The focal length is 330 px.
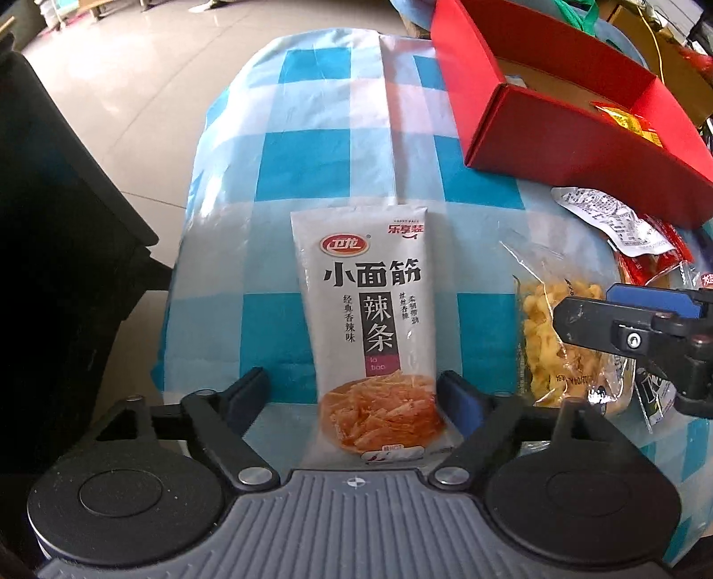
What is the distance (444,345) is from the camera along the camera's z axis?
16.5 cm

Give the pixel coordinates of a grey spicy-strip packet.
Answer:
[366,321]

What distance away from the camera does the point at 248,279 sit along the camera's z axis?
175 millimetres

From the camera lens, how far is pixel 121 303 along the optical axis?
0.29 m

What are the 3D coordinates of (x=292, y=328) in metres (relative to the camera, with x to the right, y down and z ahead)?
(-0.032, 0.015, 0.166)

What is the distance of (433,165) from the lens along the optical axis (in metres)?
0.20

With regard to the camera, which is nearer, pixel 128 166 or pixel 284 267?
pixel 284 267

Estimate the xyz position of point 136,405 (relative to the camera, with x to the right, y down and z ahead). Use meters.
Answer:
(-0.068, 0.032, 0.083)

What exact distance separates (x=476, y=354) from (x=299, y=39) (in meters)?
0.29

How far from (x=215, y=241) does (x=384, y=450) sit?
14.9cm

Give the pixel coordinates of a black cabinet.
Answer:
[58,249]

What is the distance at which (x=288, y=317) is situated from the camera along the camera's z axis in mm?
168

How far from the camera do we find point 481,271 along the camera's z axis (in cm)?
17.7

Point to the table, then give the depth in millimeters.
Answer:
(329, 147), 195 millimeters

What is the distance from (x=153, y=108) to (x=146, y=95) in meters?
0.07

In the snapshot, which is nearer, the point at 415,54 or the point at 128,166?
the point at 415,54

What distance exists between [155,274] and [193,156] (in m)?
0.27

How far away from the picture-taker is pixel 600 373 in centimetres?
13.7

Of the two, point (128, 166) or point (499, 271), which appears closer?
point (499, 271)

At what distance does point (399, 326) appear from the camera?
0.16m
